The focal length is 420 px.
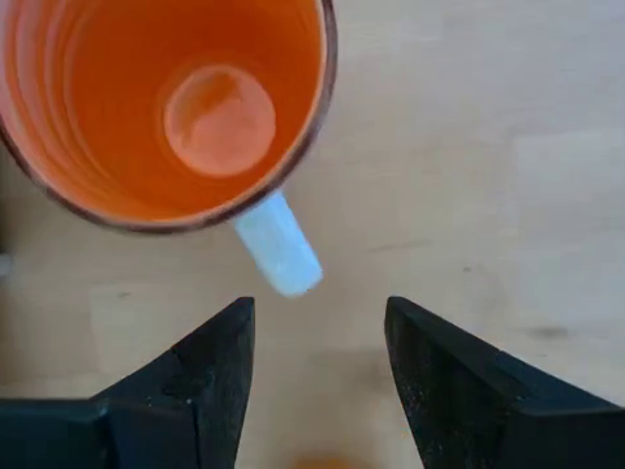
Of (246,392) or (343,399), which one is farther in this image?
(343,399)

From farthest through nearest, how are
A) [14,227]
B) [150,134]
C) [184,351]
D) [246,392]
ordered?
[14,227] > [150,134] > [246,392] > [184,351]

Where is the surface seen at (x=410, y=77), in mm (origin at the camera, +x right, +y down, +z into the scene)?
(47, -75, 207)

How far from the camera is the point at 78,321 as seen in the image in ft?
0.694

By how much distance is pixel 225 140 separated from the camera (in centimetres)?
19.1

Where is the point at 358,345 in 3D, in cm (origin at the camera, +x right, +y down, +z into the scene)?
(2.3, 5.7, 21.8)

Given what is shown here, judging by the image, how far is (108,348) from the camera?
0.213 m

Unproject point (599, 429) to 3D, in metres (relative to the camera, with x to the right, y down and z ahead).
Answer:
(0.030, 0.020, 0.046)

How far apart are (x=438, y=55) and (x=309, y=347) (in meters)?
0.157

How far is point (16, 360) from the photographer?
21.2cm

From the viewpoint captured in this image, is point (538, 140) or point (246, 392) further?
point (538, 140)

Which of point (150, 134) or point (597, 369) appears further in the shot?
point (597, 369)

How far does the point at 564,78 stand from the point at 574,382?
0.497 feet

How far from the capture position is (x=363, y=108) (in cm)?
20.8

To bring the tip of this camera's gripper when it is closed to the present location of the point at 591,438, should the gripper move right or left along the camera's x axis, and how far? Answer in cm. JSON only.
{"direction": "right", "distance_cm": 2.8}

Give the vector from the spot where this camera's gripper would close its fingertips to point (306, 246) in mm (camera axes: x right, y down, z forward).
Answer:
(-5, -14, 100)

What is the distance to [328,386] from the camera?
220 mm

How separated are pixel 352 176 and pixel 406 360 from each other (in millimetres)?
131

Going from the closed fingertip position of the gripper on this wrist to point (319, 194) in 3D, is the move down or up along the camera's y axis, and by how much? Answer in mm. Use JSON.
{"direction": "up", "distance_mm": 40}

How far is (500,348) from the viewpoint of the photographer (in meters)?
0.221

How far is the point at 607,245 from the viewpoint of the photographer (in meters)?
0.218

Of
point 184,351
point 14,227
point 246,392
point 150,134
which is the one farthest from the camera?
point 14,227

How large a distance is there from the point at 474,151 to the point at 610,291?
0.322ft

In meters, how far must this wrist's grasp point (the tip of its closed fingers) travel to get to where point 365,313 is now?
0.112

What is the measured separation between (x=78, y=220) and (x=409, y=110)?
0.175 metres

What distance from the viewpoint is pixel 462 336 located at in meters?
0.083

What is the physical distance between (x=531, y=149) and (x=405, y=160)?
0.061 m
